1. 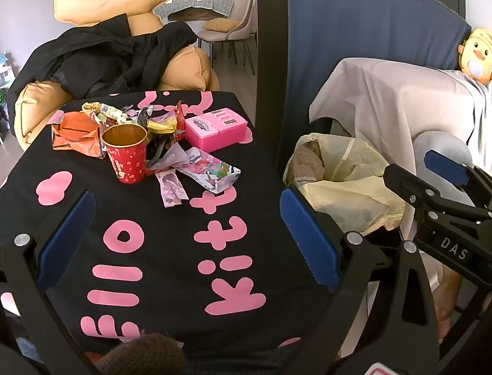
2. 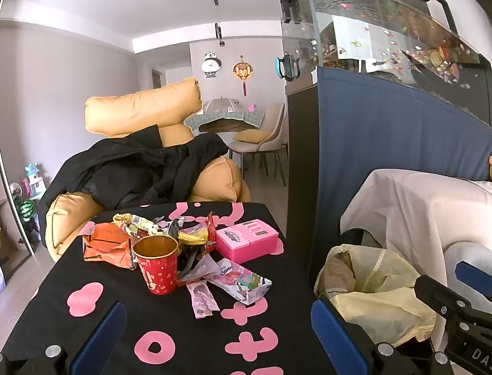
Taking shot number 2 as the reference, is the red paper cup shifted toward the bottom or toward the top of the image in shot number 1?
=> toward the top
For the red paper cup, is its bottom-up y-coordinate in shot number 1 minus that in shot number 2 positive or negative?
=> positive
